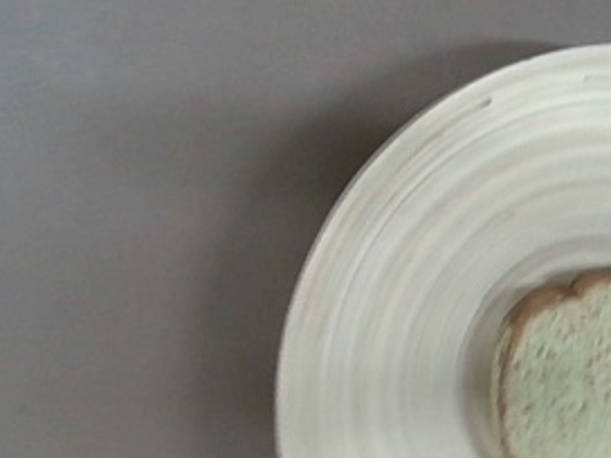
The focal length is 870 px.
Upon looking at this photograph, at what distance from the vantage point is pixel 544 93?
0.356m

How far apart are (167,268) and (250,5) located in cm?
11.2

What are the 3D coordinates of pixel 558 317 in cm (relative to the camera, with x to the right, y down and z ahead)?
(11.3, 3.9, 38.0)

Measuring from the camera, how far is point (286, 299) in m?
0.394

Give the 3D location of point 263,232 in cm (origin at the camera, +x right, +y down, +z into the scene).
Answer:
(-1.7, 0.2, 38.8)

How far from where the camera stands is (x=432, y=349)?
38.9 centimetres

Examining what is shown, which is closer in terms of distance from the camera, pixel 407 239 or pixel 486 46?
pixel 407 239

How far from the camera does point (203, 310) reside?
387 millimetres

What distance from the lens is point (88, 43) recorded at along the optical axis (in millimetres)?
366

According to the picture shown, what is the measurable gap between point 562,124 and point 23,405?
25.4cm

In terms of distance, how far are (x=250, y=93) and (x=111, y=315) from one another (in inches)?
4.28

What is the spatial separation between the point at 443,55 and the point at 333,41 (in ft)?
0.159

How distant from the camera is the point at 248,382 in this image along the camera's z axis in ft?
1.297

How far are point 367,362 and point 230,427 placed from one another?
7.2 centimetres

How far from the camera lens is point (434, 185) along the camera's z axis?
0.362 meters

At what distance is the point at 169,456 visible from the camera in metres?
0.393

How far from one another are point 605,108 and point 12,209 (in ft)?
0.801

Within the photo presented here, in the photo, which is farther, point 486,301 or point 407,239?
point 486,301

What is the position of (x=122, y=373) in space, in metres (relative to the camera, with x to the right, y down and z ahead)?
(-0.077, 0.062, 0.385)

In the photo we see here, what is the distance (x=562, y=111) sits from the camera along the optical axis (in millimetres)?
364
